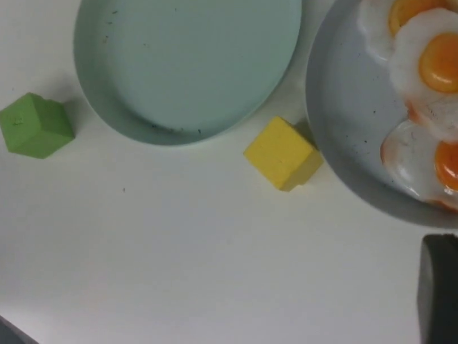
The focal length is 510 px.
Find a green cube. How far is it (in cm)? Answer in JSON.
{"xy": [37, 131], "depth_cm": 38.2}
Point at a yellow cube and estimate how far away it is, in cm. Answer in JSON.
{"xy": [284, 157], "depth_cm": 32.5}
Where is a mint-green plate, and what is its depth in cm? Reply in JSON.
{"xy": [186, 30], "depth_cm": 39.8}
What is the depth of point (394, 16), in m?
0.34
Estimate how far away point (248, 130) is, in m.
0.37
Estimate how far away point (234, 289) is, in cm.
35.5
